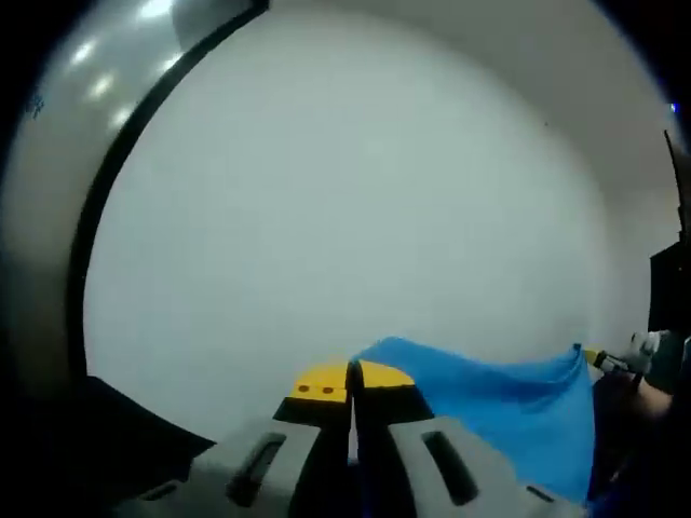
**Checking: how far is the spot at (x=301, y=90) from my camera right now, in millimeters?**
465

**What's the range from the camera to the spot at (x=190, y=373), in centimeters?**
32.2

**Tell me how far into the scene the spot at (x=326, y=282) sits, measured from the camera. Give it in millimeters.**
411

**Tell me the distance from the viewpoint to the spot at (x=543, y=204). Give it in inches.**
24.8

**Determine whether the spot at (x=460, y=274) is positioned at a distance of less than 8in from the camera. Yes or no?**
no

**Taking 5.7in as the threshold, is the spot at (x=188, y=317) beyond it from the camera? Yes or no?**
yes

